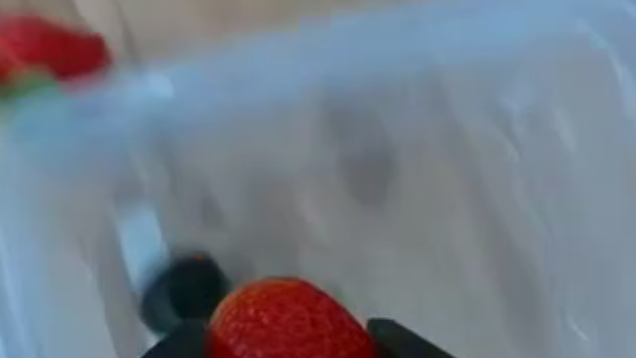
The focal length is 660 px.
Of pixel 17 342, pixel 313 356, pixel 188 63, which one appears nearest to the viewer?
pixel 313 356

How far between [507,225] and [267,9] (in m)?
0.095

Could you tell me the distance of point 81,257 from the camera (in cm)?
17.5

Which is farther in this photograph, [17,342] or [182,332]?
[17,342]

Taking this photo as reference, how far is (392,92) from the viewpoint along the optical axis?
0.200 m

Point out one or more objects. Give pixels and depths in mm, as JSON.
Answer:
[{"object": "red strawberry", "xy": [289, 352], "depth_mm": 92}]

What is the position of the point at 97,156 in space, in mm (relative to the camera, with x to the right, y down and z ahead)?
(-62, -6, 181)

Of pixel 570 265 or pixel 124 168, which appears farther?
pixel 570 265

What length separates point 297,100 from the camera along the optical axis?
0.194m

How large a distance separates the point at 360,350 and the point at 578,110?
0.143 meters

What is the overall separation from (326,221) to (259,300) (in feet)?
0.304

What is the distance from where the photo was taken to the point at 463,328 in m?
0.193

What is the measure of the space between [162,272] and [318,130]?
6.1 centimetres

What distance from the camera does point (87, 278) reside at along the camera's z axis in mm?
175

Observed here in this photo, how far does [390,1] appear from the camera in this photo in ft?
0.670

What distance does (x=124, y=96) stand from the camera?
185mm

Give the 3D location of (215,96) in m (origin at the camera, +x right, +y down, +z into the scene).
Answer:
(-0.030, -0.024, 0.190)

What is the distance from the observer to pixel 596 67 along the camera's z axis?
21.4 cm
